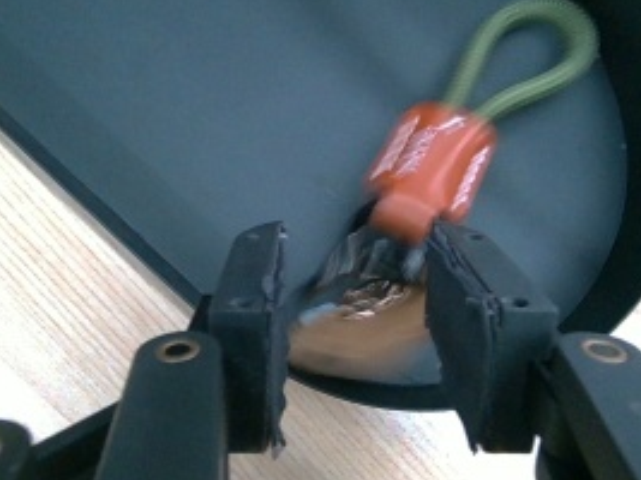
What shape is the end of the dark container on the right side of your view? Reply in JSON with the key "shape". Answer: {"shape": "rounded"}
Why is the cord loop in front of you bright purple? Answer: The cord loop isn't purple; it's green.
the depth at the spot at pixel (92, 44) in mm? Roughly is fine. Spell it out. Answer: one hundred sixty-seven millimetres
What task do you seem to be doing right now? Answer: Picking up or placing an item in a tray
